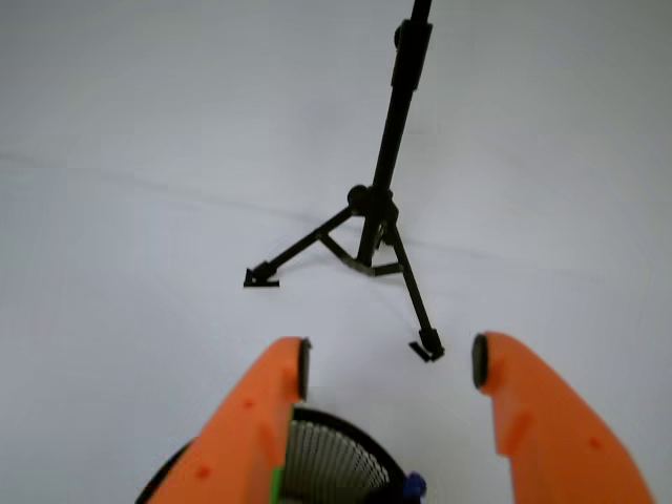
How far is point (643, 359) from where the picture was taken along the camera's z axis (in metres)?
0.33

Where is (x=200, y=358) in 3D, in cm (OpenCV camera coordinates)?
(-10.8, 7.3, 26.3)

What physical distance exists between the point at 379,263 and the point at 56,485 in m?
0.29

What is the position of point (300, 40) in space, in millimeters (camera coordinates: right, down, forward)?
(-46, -212, 349)

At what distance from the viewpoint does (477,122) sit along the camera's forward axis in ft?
1.17

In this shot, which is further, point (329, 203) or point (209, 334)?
point (329, 203)

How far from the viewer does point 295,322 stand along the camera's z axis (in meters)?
0.30

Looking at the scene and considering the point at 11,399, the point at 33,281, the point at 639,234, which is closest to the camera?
the point at 11,399

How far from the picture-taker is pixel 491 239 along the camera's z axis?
0.41 meters

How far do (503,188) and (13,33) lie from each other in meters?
0.55

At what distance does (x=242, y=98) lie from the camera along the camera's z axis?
0.38 m

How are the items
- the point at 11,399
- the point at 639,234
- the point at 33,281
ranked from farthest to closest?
the point at 639,234 > the point at 33,281 > the point at 11,399

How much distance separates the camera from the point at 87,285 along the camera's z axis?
0.30 metres

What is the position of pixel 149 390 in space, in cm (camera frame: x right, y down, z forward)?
(-13.2, 8.8, 23.9)

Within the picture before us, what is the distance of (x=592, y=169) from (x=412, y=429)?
319 millimetres

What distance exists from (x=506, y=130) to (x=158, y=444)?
0.39m

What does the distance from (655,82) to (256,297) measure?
1.364 ft

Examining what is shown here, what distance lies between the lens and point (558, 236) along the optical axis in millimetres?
402

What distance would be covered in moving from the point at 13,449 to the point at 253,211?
29.2 centimetres

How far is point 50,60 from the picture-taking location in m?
0.38

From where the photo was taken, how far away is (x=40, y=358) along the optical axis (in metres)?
0.24

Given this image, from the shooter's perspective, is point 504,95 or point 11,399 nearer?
point 11,399
